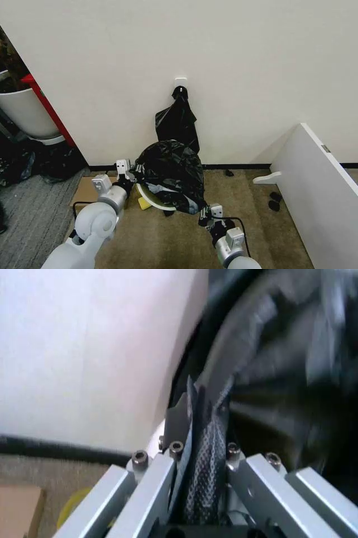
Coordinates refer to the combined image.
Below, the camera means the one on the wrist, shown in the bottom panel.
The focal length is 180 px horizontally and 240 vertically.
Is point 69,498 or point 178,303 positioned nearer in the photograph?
point 178,303

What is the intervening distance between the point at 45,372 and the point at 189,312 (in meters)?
0.281

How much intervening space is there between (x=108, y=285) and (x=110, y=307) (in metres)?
0.025

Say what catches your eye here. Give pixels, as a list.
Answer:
- garbage bag [279, 365]

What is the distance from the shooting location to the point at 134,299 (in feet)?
0.966

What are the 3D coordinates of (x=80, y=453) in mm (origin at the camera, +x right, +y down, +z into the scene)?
(-253, 93, 466)

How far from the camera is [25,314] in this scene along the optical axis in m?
0.284

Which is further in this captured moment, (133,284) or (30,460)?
(30,460)

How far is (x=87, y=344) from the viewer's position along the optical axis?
32.3cm

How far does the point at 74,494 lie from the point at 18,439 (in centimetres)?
15.8

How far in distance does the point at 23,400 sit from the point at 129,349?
0.769 ft

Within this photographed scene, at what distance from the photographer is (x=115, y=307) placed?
0.297m

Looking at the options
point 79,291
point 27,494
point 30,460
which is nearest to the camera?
point 79,291

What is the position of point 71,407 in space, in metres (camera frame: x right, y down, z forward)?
(-0.232, 0.005, 0.390)

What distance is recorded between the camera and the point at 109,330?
0.315m

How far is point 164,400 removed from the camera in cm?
41.8

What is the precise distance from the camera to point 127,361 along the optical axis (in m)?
0.352

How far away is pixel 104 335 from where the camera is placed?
0.319m
